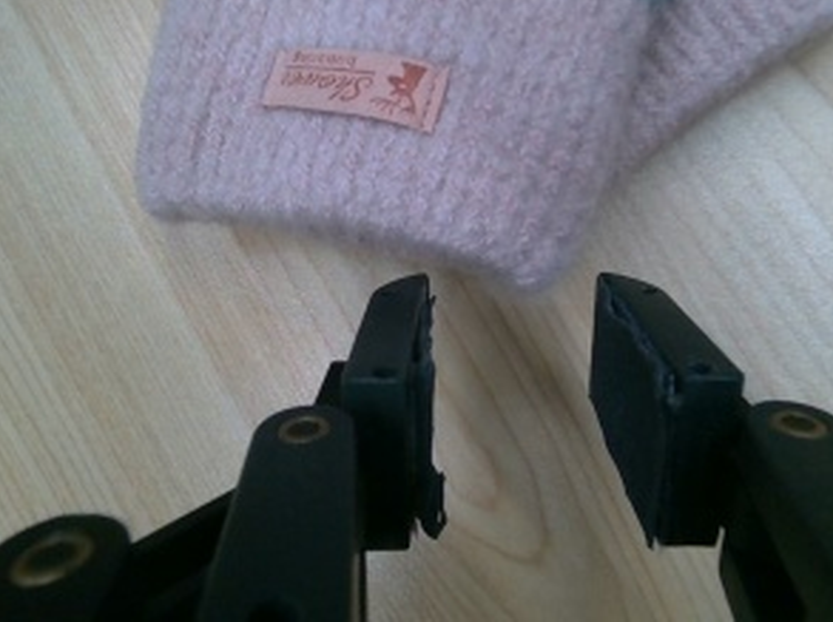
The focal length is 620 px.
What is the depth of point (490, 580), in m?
0.12
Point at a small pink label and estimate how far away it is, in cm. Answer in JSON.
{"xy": [373, 86], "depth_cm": 9.6}
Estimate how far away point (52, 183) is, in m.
0.13
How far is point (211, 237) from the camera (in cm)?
12.7
